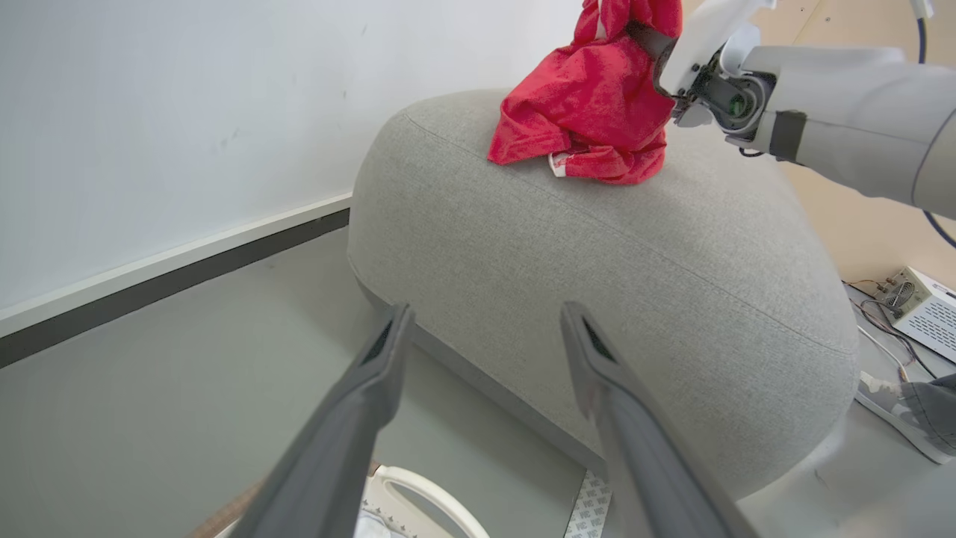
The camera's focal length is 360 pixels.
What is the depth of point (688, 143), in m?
0.47
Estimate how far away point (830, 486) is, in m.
0.59
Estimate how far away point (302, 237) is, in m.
0.67
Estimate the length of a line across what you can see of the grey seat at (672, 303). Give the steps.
True size: about 53.1 cm
Opposite edges: (349, 244), (856, 337)
Size in the image = sqrt((856 - 349)^2 + (337 - 244)^2) = 515 px
